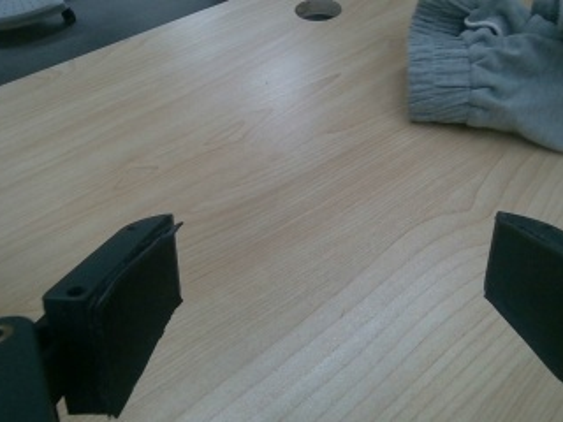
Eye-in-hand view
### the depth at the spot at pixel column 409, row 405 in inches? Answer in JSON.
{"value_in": 6.7}

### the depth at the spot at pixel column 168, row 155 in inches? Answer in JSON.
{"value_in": 11.0}

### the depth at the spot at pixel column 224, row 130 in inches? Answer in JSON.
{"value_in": 11.4}

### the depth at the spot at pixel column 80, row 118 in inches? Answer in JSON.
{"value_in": 12.3}

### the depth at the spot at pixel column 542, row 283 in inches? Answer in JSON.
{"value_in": 2.9}

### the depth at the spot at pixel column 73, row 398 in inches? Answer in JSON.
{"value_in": 2.7}

